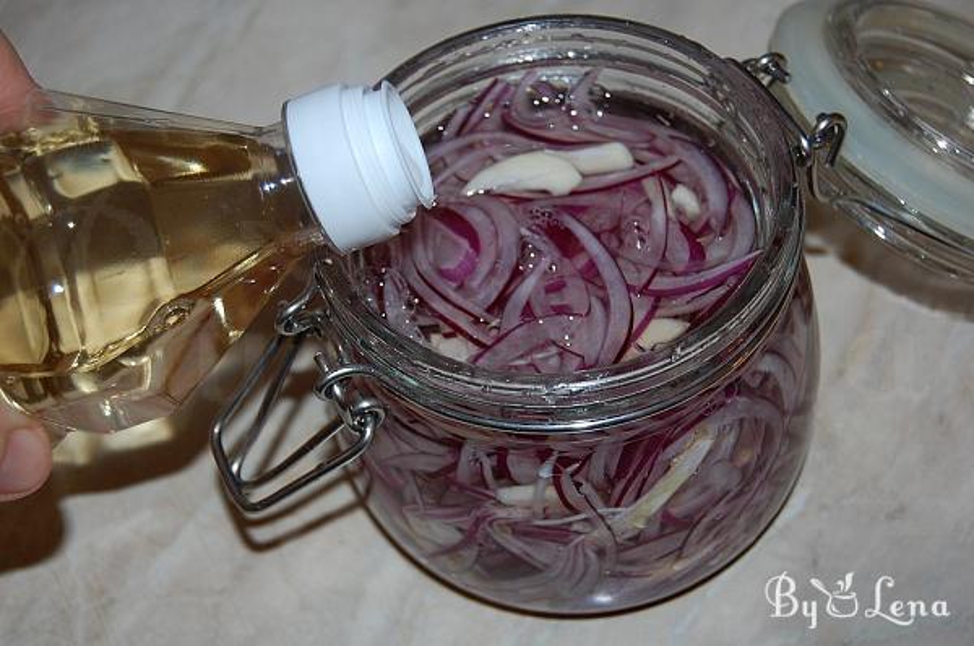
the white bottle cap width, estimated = 30 mm.
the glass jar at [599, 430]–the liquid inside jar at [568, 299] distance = 36 mm.
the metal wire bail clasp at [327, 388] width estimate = 30 mm.
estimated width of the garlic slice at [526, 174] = 8 mm.
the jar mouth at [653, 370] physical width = 91 mm.
